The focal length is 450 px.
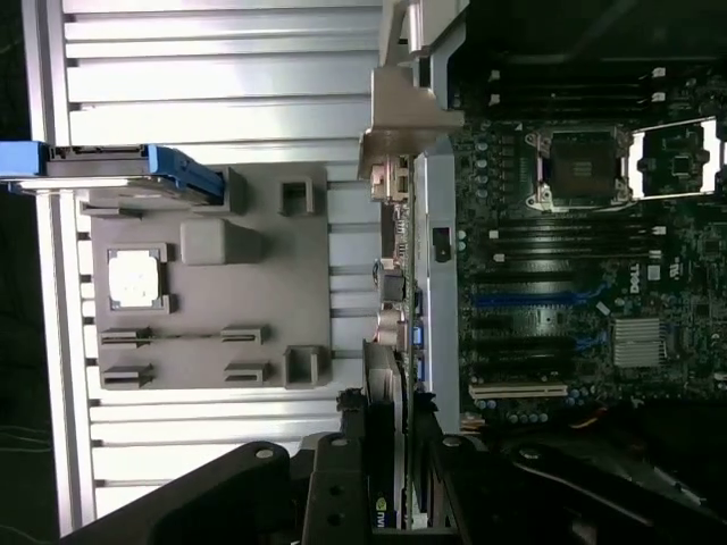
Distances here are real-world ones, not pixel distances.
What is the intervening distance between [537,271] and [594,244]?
57 mm

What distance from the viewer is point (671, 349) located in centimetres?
40.8

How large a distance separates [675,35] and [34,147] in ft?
1.50

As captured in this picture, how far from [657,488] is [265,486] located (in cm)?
33.0

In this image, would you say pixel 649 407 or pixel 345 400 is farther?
pixel 649 407

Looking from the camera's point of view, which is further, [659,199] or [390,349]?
[659,199]

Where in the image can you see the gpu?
(389, 291)

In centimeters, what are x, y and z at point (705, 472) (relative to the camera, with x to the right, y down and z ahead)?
(25.6, 14.5, 32.9)

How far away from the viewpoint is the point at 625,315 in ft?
1.33

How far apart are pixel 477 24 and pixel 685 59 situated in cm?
20.7

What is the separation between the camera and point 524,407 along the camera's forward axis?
1.337 ft

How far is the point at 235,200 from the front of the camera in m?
0.39

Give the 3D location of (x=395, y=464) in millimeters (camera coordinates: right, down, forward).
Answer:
(10, 55, 131)

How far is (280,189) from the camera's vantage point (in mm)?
371

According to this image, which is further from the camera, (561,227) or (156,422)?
(156,422)

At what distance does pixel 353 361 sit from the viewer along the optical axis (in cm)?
42.3

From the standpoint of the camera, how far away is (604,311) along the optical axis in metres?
0.41

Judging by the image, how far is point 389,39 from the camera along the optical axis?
0.967ft
